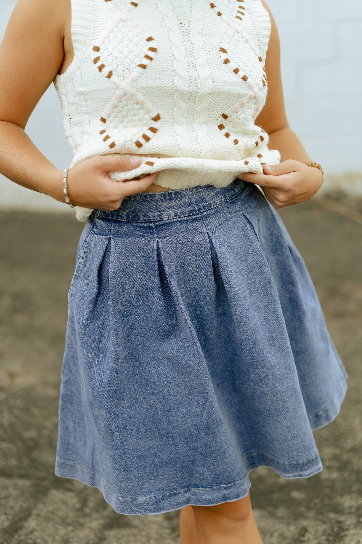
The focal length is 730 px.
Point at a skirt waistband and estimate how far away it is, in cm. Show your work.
Pixel: (171, 203)
Edges: (95, 215), (241, 190)
Span in the image = √((241 − 95)² + (215 − 190)²) = 148 px
Real span ≈ 21.6 cm
Distance = focal length × real span ÷ span in the image = 730 × 21.6 ÷ 148 = 106.5 cm
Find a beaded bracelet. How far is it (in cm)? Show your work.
Pixel: (65, 188)
Edges: (65, 168), (70, 207)
Span in the image = √((70 − 65)² + (207 − 168)²) = 39 px
Real span ≈ 5.5 cm
Distance = focal length × real span ÷ span in the image = 730 × 5.5 ÷ 39 = 102.9 cm
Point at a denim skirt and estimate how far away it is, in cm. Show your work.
Pixel: (191, 352)
Edges: (172, 509), (210, 186)
Span in the image = √((210 − 172)² + (509 − 186)²) = 325 px
Real span ≈ 47.9 cm
Distance = focal length × real span ÷ span in the image = 730 × 47.9 ÷ 325 = 107.6 cm
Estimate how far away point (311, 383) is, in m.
1.22
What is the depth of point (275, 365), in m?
1.08
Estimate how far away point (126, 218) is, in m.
1.07
